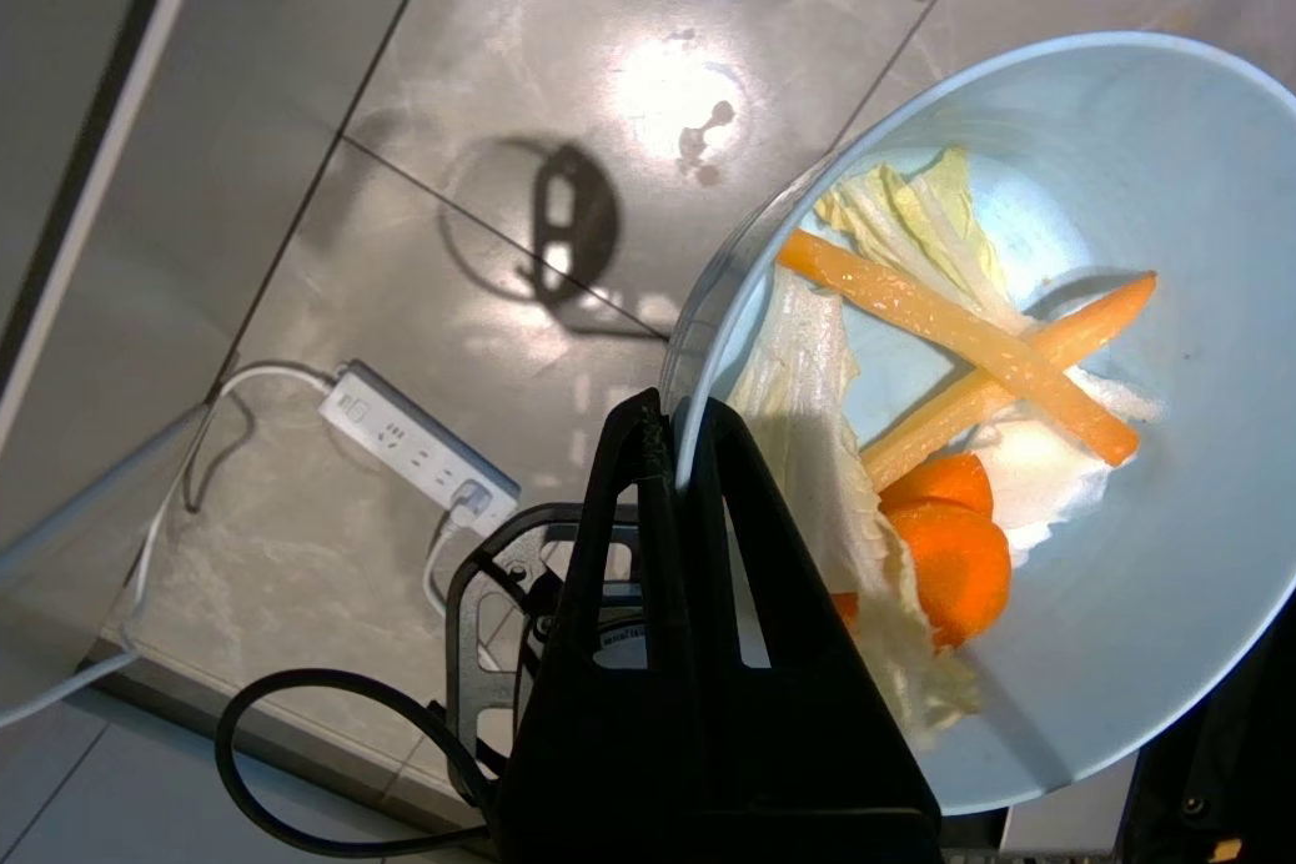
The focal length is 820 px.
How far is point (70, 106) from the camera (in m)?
0.278
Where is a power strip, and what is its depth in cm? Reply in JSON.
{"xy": [366, 407], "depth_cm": 77.5}
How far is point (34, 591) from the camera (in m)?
0.514
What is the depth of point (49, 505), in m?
0.474
